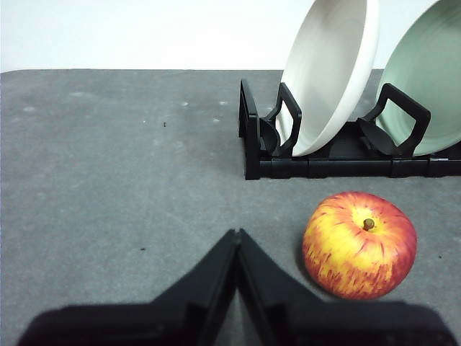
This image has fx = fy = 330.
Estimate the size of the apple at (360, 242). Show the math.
Real span ~ 7.6 cm
Opposite edges: (335, 294), (383, 198)
Apparent span = sqrt((383 - 335)**2 + (294 - 198)**2) = 107 px
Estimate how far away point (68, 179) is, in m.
0.354
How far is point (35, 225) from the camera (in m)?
0.294
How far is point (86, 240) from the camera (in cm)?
28.2
